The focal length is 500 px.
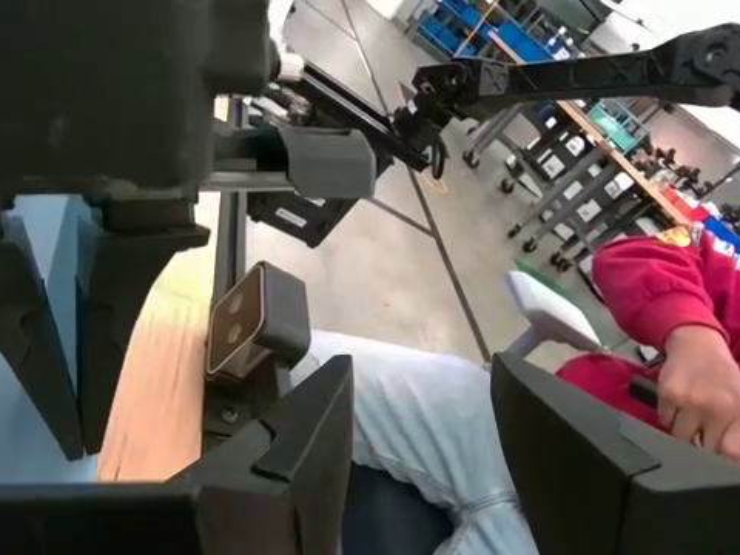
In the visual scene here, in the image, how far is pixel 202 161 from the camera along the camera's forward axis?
8.5 cm

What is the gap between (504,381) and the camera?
0.096 m

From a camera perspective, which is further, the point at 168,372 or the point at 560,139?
the point at 560,139

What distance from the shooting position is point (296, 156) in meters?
0.140

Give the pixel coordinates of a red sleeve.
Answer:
(677,278)

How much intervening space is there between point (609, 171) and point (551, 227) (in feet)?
1.840

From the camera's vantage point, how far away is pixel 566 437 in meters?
0.073

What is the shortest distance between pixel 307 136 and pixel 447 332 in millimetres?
2117

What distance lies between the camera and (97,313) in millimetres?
135

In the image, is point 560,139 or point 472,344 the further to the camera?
point 560,139

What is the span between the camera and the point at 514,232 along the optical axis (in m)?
3.831

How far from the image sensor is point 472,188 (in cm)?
418.0

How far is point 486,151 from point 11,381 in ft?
15.666

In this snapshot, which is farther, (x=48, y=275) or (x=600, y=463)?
(x=48, y=275)

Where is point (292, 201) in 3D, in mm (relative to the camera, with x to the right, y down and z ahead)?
(-104, -102, 669)

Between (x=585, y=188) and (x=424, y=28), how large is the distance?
9.750 ft

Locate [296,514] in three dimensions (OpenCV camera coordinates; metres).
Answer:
(-0.009, 0.029, 0.060)

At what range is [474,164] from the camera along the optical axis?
14.793ft
